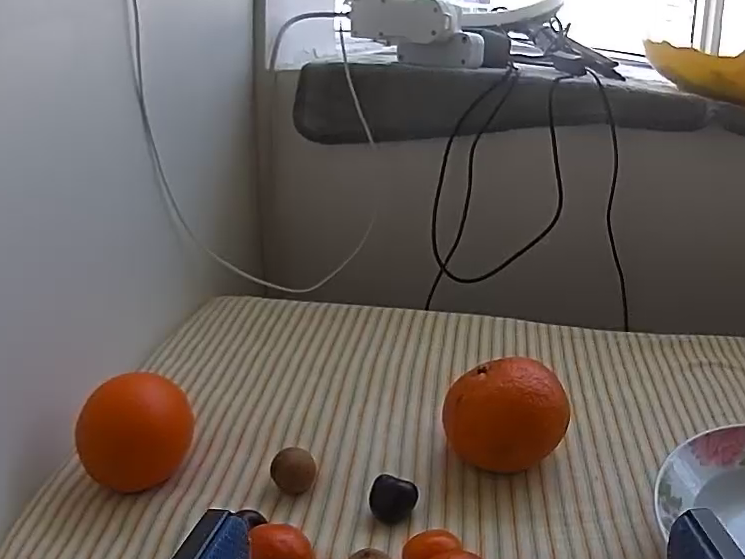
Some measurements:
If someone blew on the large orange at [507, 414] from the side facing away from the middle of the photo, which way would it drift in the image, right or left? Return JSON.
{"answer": "left"}
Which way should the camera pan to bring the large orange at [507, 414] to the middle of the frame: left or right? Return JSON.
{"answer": "right"}
